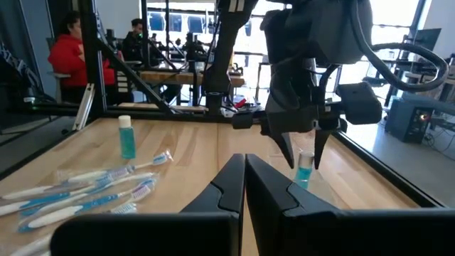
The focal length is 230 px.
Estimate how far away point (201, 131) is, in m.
0.662
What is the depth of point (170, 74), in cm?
165.0
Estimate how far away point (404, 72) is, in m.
3.405
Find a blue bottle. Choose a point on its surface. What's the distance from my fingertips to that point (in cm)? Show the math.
Where the fingertips would meet: pixel (248, 164), depth ≈ 10.9 cm
Blue bottle: pixel (126, 131), depth ≈ 47.5 cm
Forward = object depth − fingertip depth = 47.5 − 10.9 = 36.6 cm
Right of the fingertips ≈ -21.6 cm
Down from the fingertips ≈ -0.5 cm
Total distance = √(forward² + right² + down²) = √(36.6² + (-21.6)² + (-0.5)²) = 42.5 cm
